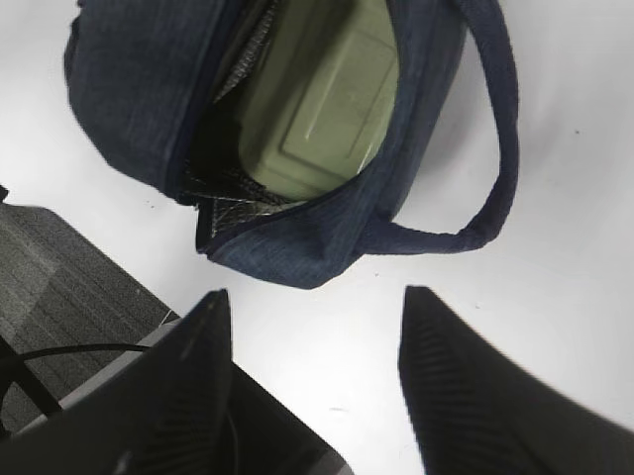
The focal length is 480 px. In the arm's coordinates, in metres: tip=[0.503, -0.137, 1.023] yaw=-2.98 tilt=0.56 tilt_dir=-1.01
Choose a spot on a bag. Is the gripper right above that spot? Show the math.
Bag: at (146, 59)
Where the gripper would land: (387, 282)
Gap right in the picture ≈ -0.080 m
Gap up in the picture ≈ 0.096 m
Picture right, in the arm's axes = (cos(yaw), sin(yaw)) = (cos(-2.98), sin(-2.98)) = (-0.987, -0.161)
Picture up, in the arm's axes = (-sin(yaw), cos(yaw)) = (0.161, -0.987)
Move = gap right · picture right + gap up · picture up = -0.080 · (-0.987, -0.161) + 0.096 · (0.161, -0.987) = (0.094, -0.082) m
New position = tip + move = (0.503, -0.137) + (0.094, -0.082) = (0.597, -0.219) m
Distance to move = √(0.094² + (-0.082)²) = 0.125 m
Lined up (within 0.02 m)? 0.125 ≥ 0.02, so no
